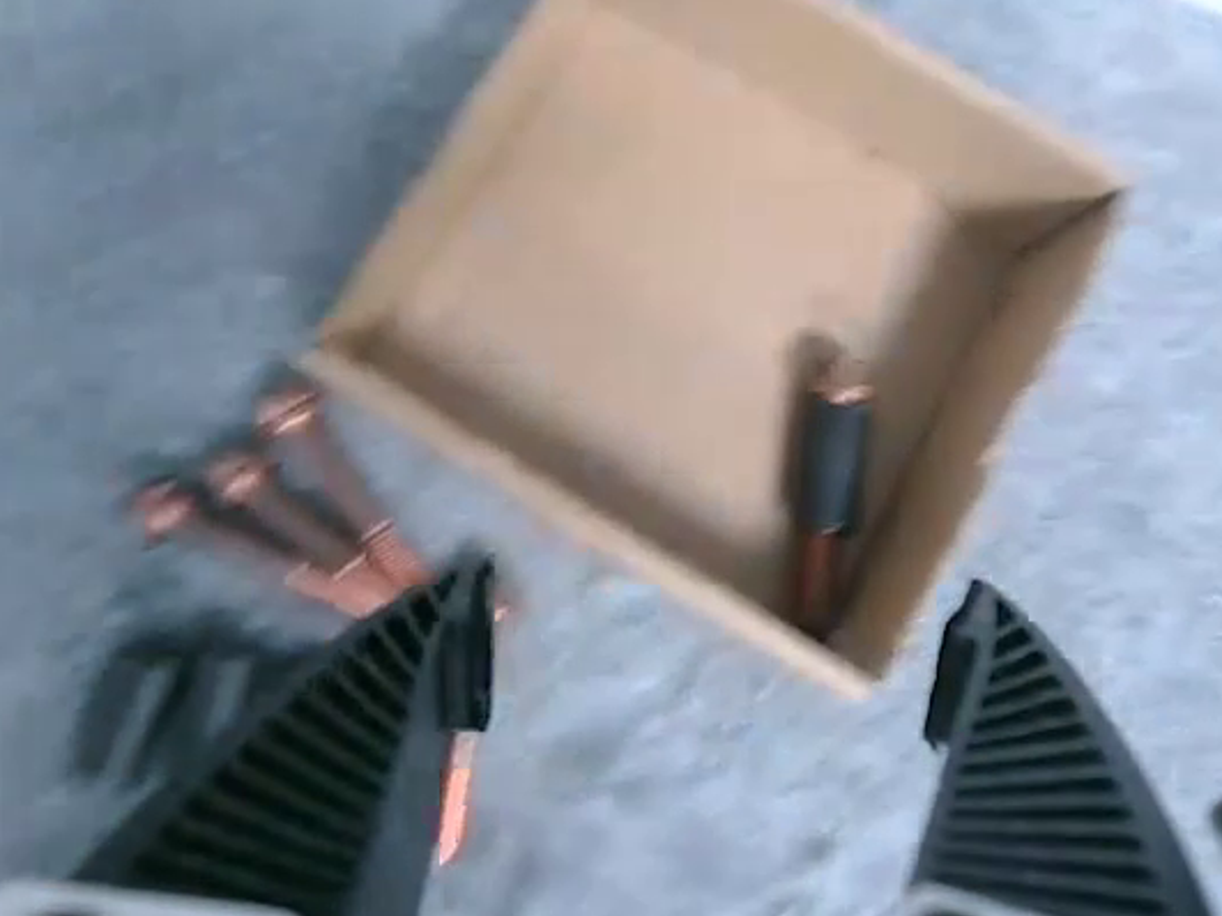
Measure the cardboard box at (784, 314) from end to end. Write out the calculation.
Real size ≈ 15.4 cm
Edge pixels: (458, 120), (994, 440)
Size in the image = √((994 − 458)² + (440 − 120)²) = 624 px
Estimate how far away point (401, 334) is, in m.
0.291
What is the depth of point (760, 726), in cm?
28.2
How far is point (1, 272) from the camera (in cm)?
28.8
